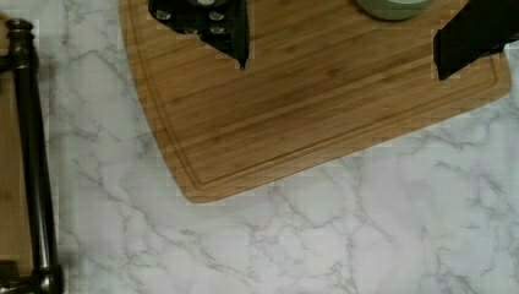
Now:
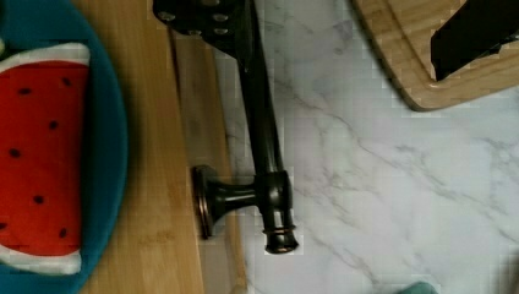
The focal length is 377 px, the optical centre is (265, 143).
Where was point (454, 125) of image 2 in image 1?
[223, 213]
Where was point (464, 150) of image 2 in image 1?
[229, 232]
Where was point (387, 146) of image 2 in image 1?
[174, 230]
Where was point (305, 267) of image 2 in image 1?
out of view
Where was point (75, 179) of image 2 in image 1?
out of view
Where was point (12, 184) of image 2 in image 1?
out of view
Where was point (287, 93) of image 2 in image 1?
[99, 189]
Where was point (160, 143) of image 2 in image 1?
out of view
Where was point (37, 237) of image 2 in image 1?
out of view
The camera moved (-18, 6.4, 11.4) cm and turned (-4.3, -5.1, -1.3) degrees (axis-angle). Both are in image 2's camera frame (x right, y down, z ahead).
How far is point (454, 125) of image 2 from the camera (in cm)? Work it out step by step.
Same point in image 1: (223, 213)
Lens distortion: small
With the camera's turn undone = (223, 213) rotated by (4.3, 5.1, 1.3) degrees = (256, 183)
Parallax in x = 256 - 454 = -198 px
Pixels from centre = 256 - 265 = -9 px
Depth = (focal length * move right - pixels from centre * move ahead) / parallax = (377 * (-18) - (-9) * 11.4) / (-198) = (-6786 - (-102.6)) / (-198) = -6683.4 / (-198) = 33.8 cm
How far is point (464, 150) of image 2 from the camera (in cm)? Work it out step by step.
Same point in image 1: (229, 232)
Lens distortion: small
With the camera's turn undone = (229, 232) rotated by (4.3, 5.1, 1.3) degrees = (261, 202)
Parallax in x = 261 - 464 = -203 px
Pixels from centre = 261 - 265 = -4 px
Depth = (focal length * move right - pixels from centre * move ahead) / parallax = (377 * (-18) - (-4) * 11.4) / (-203) = (-6786 - (-45.6)) / (-203) = -6740.4 / (-203) = 33.2 cm
